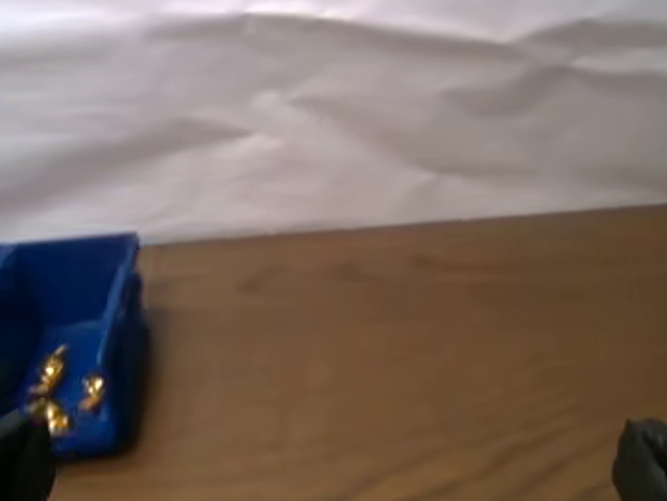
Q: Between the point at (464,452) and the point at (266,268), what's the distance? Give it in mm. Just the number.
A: 267
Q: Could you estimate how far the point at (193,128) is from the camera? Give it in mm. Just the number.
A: 540
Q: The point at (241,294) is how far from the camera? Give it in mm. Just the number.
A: 549
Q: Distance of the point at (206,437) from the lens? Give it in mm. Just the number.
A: 409
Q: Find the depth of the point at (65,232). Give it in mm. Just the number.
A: 592
